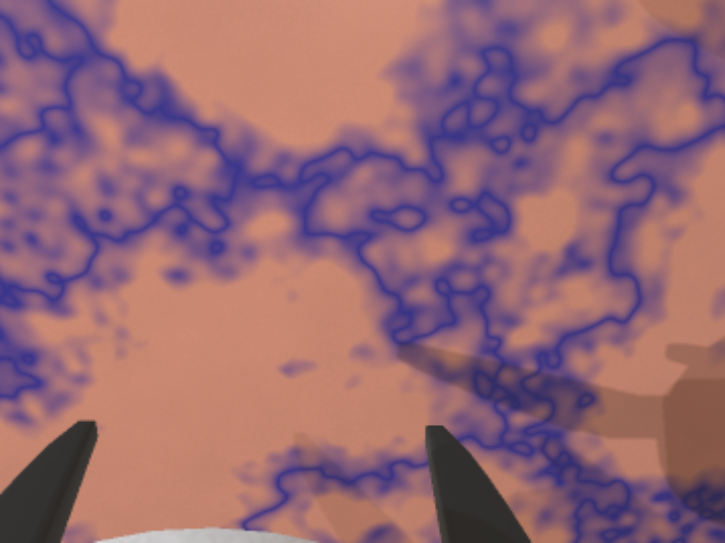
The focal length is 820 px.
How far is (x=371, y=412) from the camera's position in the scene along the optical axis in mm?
225

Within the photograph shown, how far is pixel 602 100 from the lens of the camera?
0.616 feet

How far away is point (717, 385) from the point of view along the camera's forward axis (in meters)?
0.229

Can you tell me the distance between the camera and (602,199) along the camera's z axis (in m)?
0.199

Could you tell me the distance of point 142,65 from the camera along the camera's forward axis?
17.5 cm

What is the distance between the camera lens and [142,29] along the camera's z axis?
0.171 metres

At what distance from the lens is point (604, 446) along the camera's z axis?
236 mm
